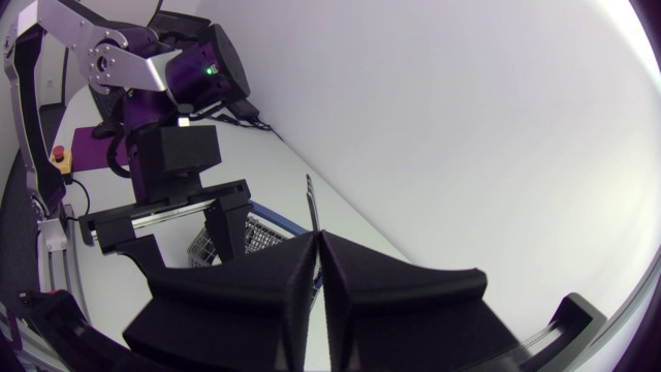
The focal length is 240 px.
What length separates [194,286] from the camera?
0.038 m

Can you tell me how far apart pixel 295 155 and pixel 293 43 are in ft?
1.802

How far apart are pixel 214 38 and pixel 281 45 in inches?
42.20

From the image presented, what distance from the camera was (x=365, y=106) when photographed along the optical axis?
0.831 meters

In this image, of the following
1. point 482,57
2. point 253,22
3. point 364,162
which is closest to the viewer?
point 482,57

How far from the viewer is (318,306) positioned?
46.8 centimetres

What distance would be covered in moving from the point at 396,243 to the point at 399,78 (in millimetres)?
590

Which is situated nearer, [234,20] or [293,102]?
[293,102]

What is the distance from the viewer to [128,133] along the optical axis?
14.7cm

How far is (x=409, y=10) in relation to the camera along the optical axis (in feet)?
2.164

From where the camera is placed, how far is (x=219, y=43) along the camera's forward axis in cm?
15.1

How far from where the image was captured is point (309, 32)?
94.7cm

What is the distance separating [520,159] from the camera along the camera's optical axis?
51.6 cm

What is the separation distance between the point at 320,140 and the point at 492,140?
2.156 feet

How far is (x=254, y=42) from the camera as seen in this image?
1.200m

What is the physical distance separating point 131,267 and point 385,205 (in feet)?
2.576

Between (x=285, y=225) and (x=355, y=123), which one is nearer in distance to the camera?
(x=285, y=225)

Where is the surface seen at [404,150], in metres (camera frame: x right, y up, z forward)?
(0.281, 0.080, 0.757)

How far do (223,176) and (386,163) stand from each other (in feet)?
1.797

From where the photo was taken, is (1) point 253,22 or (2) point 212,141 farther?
(1) point 253,22

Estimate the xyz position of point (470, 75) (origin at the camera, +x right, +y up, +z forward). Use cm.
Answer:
(46.7, 30.7, 58.0)

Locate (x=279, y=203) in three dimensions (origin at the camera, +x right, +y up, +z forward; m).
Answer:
(-0.129, -0.089, 0.716)

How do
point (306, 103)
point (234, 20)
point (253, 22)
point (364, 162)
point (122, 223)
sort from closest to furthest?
point (122, 223)
point (364, 162)
point (306, 103)
point (253, 22)
point (234, 20)
